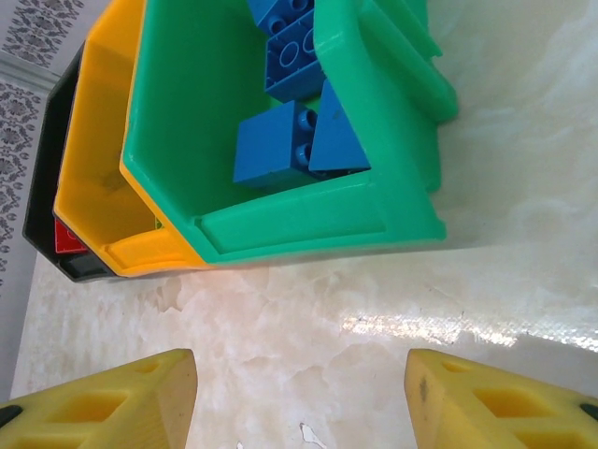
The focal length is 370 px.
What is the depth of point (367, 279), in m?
0.159
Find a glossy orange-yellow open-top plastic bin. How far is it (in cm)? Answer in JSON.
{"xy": [103, 210], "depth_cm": 25.9}
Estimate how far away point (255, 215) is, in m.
0.150
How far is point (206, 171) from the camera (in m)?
0.180
